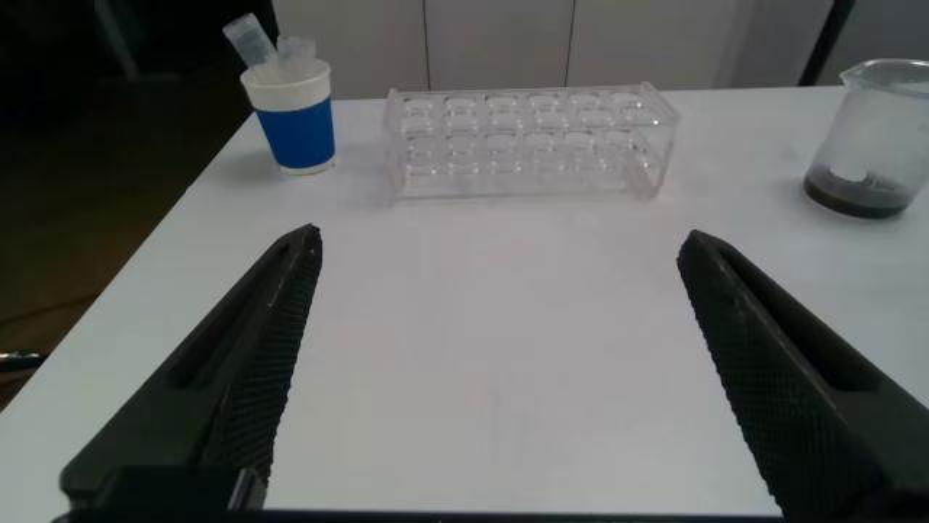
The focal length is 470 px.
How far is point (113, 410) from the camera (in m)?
0.266
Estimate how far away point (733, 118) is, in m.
0.531
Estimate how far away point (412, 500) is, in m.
0.224
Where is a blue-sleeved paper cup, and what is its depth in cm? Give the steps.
Pixel: (292, 106)
Edge pixels: (287, 83), (299, 173)
Apparent size = √((299 − 287)² + (173 − 83)²) = 91 px
Physical size ≈ 8.7 cm
Depth = focal length × physical size ÷ apparent size = 470 × 8.7 ÷ 91 = 44.9 cm
